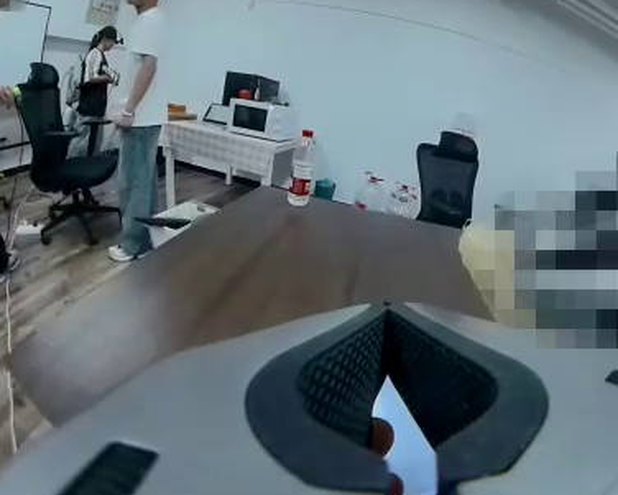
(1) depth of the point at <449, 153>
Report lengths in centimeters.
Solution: Around 144.4 centimeters.
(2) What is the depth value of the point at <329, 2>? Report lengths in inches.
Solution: About 81.0 inches from the camera.
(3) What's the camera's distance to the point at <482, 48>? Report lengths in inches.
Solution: Somewhere near 68.8 inches.
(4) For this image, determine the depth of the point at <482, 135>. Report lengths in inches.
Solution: The depth is 84.9 inches.
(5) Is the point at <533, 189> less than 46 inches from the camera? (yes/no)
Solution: no
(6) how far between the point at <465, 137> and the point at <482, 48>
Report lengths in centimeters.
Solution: Looks like 169.6 centimeters.
